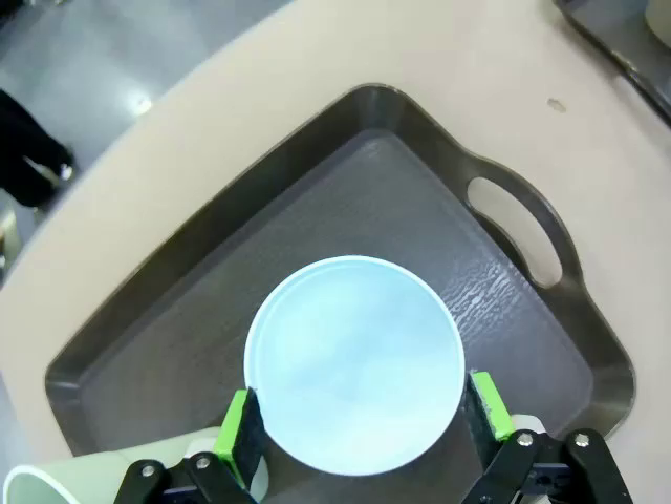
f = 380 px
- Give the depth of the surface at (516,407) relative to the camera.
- 0.209 metres
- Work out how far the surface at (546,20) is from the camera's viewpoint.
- 0.254 metres
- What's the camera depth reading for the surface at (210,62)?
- 0.308 metres
